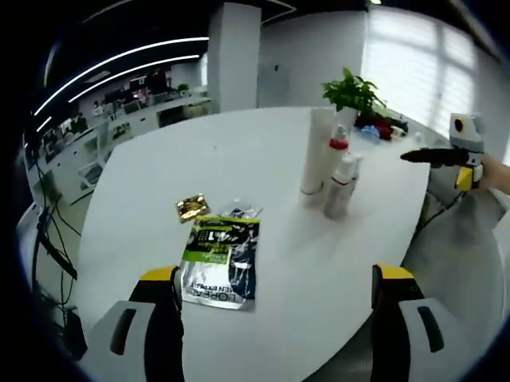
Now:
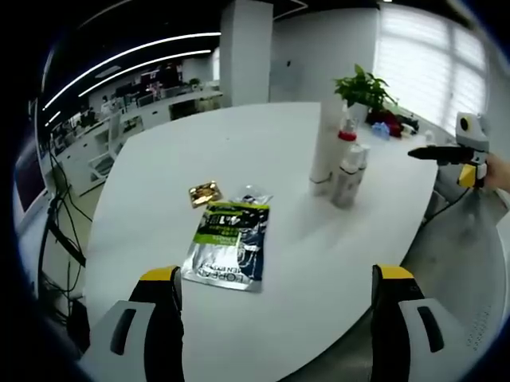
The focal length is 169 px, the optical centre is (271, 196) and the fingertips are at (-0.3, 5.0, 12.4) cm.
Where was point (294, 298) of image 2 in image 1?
[289, 316]
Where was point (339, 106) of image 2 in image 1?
[331, 113]
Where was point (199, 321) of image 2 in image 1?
[194, 340]
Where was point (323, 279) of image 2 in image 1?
[317, 295]
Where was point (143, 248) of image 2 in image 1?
[133, 266]
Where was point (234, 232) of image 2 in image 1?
[224, 248]
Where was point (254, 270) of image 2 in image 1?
[247, 289]
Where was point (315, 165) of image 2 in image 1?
[305, 175]
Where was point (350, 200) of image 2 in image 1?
[342, 210]
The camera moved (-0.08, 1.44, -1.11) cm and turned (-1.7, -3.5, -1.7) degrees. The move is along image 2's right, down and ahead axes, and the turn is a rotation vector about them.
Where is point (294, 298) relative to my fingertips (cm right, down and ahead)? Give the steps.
Same point in image 1: (289, 316)
Lens distortion: too large to triangulate
Depth ~ 18.6 cm
Right of the camera ~ 2.9 cm
Down from the camera ~ 13.1 cm
From the fingertips = (right, down, depth) - fingertips = (2.9, 13.1, 18.6) - (-0.3, 5.0, 12.4) = (3.2, 8.1, 6.2) cm
Between the fingers? no
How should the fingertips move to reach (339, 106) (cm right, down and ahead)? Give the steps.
Same point in image 1: (331, 113)
Lens distortion: too large to triangulate
Depth ~ 23.9 cm
Right of the camera ~ 11.4 cm
Down from the camera ~ -15.2 cm
From the fingertips = (right, down, depth) - fingertips = (11.4, -15.2, 23.9) - (-0.3, 5.0, 12.4) = (11.7, -20.2, 11.5) cm
Between the fingers? no
